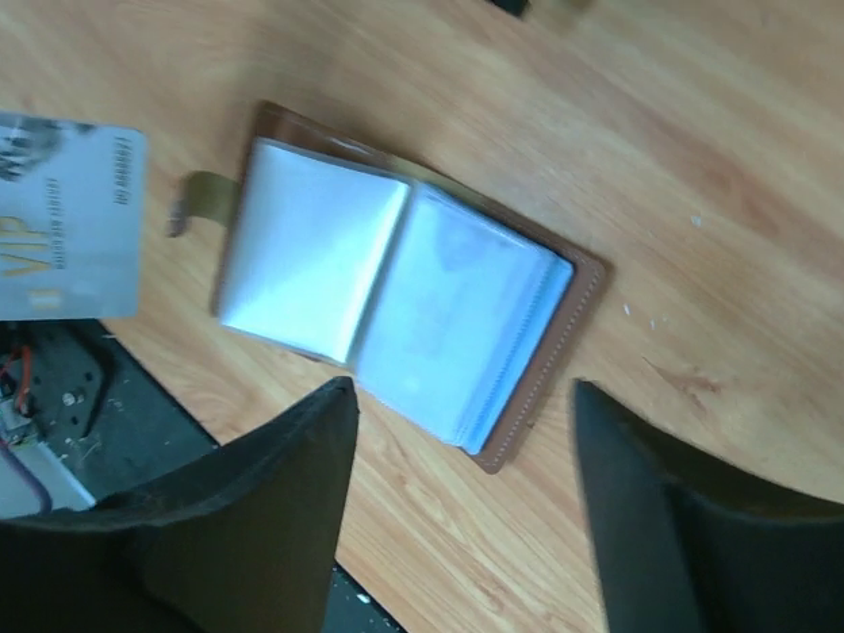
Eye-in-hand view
* **the pale credit card @ column 45, row 175 lateral offset from the jaws:** 105 millimetres left
* **Euclidean distance to the card holder @ column 280, row 125 from fingertips:** 144 millimetres
* **lens-to-pale credit card @ column 45, row 175 distance:** 151 millimetres
